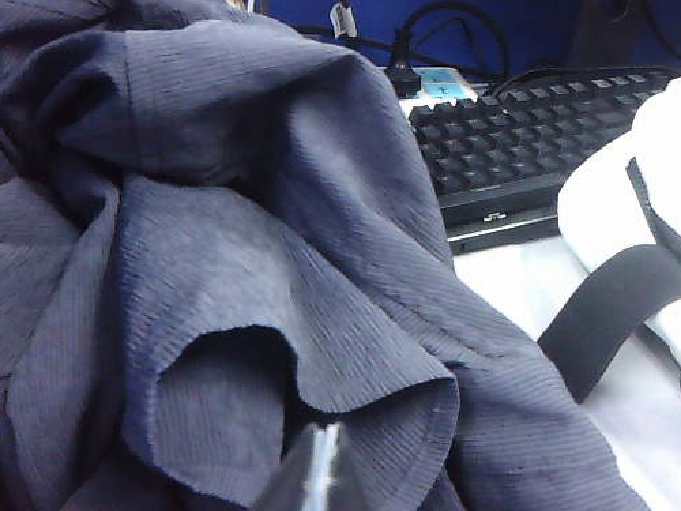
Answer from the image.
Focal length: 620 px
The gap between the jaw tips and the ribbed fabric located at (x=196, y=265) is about 9.5 cm.
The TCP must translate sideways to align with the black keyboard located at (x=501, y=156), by 8.5 cm to the right.
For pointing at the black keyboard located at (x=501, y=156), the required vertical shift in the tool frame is down.
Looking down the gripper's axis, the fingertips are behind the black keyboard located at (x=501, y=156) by 30.7 cm.
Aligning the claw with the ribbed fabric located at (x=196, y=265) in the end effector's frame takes 4.5 cm to the left and 2.6 cm down.
